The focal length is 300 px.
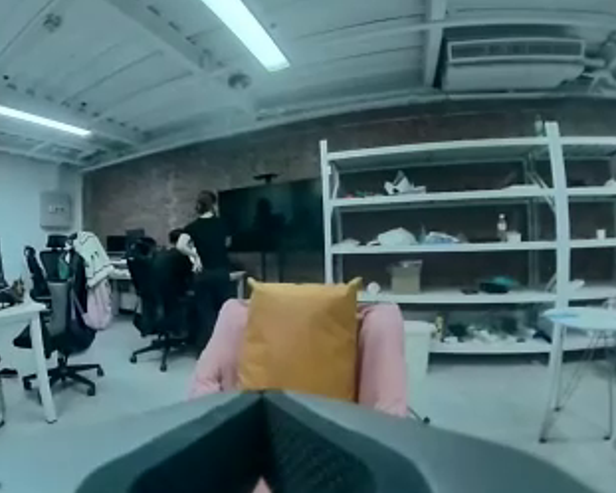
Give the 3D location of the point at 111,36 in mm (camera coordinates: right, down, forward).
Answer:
(-1572, -1760, 1839)

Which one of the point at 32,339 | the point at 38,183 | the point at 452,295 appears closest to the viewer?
the point at 32,339

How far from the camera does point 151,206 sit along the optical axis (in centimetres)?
397.6

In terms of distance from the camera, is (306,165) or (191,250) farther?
(306,165)

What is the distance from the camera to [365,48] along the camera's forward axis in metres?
2.523

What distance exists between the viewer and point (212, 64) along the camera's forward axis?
2478mm

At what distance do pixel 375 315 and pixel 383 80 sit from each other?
303.2cm

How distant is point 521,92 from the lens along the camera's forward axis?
255.3 centimetres

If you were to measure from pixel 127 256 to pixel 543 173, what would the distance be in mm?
4035

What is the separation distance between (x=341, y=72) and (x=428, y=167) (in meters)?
1.352

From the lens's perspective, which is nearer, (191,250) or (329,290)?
(329,290)

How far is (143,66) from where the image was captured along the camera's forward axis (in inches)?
93.40

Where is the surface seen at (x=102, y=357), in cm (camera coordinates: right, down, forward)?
(-195.1, 109.1, 237.6)

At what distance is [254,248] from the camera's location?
306.6 centimetres

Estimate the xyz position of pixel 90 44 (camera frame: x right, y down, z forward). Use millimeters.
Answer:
(-1813, -1755, 1852)

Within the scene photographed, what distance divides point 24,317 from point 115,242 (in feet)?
9.578

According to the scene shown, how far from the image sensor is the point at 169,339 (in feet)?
8.496

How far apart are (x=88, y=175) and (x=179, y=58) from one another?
3751mm

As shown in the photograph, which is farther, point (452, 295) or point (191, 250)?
point (191, 250)

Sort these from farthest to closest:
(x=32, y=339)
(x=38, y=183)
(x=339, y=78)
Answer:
(x=38, y=183) > (x=339, y=78) > (x=32, y=339)

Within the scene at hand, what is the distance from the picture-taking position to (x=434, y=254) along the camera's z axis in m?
2.922

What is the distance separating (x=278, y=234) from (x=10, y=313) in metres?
2.317

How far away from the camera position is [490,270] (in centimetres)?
277.2
